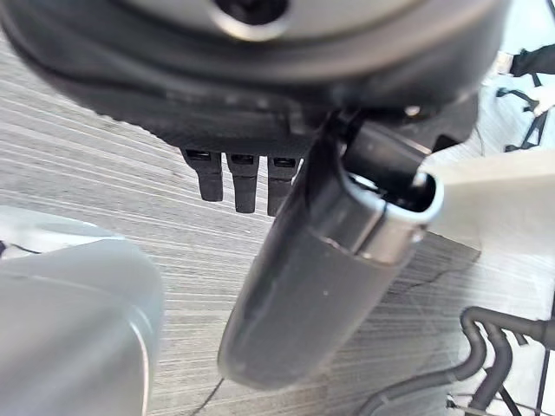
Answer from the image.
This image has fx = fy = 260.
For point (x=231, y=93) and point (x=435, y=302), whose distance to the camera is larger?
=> point (x=435, y=302)
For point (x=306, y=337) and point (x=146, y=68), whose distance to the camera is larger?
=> point (x=306, y=337)
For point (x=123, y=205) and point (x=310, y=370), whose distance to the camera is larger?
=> point (x=123, y=205)
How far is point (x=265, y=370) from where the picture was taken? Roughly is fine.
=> 8 cm
